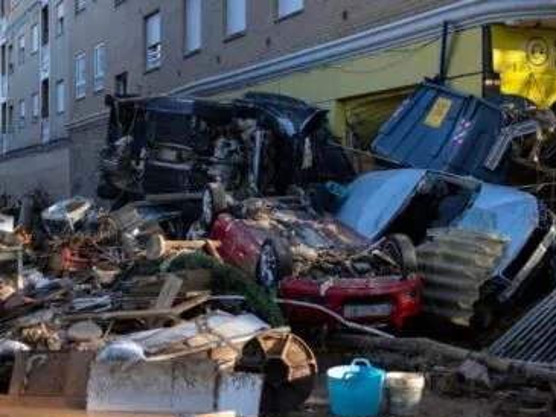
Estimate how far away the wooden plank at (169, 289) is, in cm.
830.5
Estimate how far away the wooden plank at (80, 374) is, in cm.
609.0
